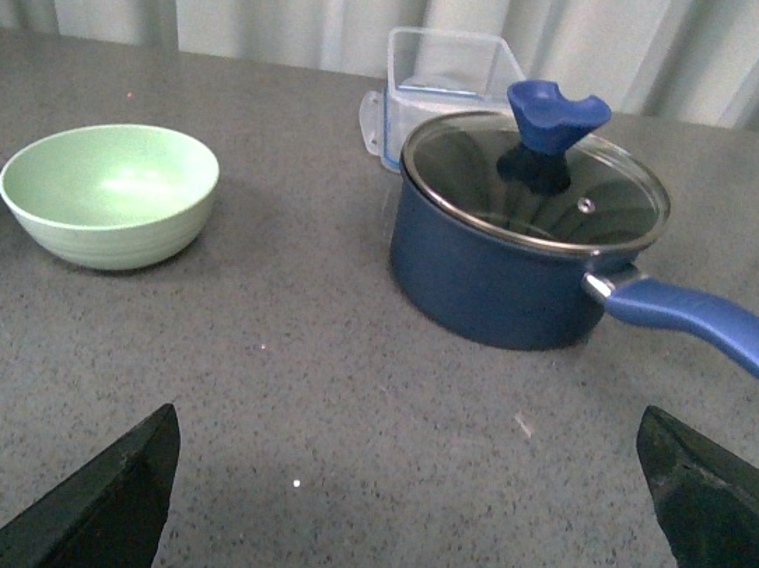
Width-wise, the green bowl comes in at 12cm.
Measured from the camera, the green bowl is 42cm away.
